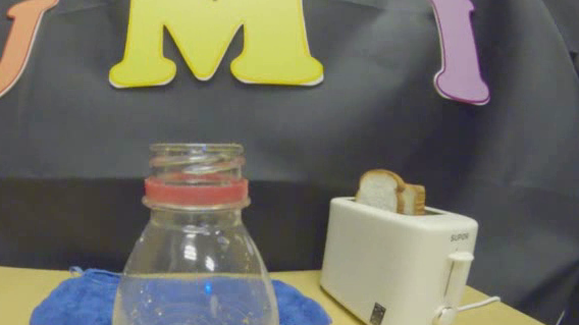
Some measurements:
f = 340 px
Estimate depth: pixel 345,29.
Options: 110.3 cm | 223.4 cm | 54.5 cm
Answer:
54.5 cm
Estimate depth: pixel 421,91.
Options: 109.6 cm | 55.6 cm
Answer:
55.6 cm
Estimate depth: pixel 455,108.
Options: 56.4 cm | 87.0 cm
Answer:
56.4 cm
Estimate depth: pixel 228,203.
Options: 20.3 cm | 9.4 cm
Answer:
9.4 cm
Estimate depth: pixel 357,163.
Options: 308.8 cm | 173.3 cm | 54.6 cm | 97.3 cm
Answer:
54.6 cm
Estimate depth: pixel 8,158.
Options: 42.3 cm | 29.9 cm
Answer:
42.3 cm
